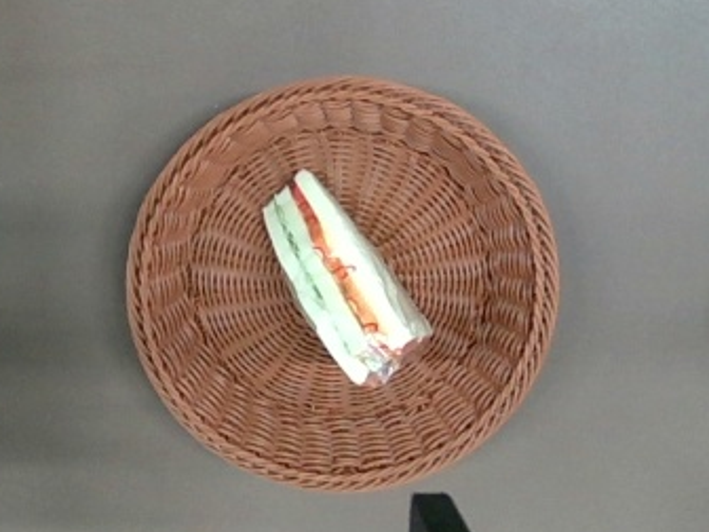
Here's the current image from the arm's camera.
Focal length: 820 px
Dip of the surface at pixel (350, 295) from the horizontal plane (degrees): 42°
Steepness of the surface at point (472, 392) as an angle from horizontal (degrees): 55°
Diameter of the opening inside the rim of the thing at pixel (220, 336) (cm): 27.4 cm
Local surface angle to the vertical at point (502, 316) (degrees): 34°
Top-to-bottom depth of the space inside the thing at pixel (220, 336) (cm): 4.4 cm
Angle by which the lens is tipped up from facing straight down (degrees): 15°
